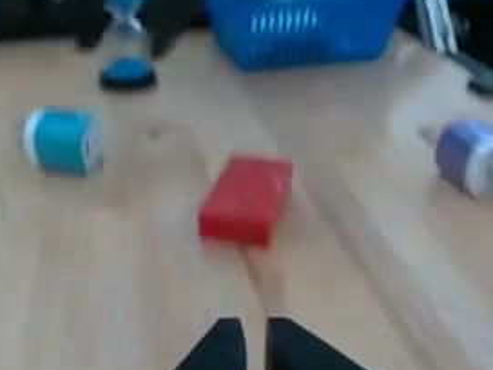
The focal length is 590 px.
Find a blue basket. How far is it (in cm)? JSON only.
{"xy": [301, 13], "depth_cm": 45.0}
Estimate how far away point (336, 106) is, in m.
0.41
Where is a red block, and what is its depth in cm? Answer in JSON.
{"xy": [240, 211], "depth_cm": 27.8}
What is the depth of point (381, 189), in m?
0.32
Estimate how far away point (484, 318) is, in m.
0.23
